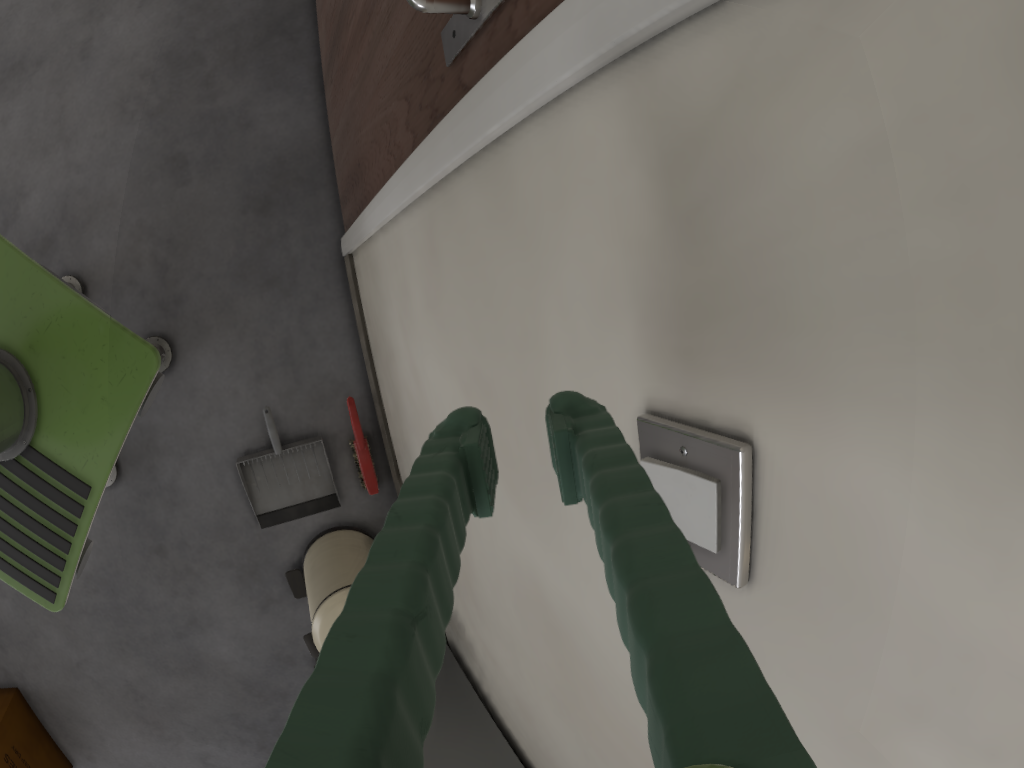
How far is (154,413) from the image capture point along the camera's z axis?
3.681ft

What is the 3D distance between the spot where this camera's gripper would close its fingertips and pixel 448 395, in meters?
0.480

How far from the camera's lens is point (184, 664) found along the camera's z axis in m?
1.206

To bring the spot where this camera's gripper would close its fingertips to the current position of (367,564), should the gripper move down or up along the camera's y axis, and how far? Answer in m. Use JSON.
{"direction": "down", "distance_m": 0.018}

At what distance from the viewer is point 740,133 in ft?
0.619

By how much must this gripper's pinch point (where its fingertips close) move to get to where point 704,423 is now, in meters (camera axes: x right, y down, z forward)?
(0.098, -0.007, 0.029)

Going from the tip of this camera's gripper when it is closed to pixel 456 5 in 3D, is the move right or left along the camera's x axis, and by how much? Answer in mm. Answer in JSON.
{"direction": "left", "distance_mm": 49}

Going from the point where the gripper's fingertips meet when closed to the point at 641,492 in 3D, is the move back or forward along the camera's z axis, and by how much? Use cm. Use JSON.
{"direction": "back", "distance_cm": 9.5}

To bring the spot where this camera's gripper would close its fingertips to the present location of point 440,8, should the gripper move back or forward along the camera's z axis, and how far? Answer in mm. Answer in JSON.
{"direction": "forward", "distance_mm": 101}

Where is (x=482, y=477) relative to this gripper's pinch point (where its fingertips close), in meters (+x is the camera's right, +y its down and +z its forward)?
(-0.016, 0.008, -0.034)

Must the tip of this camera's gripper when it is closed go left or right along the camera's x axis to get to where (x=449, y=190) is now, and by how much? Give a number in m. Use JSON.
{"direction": "left", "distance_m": 0.070}

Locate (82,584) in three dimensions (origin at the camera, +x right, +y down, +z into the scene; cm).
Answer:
(-125.5, 58.6, 105.1)

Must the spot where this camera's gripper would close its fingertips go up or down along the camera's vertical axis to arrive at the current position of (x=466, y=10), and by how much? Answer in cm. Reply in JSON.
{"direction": "up", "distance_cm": 33.4}

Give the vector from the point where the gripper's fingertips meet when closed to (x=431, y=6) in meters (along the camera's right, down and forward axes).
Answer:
(-0.068, -0.328, 0.097)

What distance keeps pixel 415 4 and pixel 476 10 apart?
5.1cm

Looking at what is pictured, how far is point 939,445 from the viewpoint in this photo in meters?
0.140

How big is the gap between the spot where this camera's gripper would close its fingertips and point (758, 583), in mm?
153

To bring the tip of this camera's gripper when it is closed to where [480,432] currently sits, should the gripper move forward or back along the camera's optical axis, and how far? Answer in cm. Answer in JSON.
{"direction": "back", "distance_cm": 2.3}
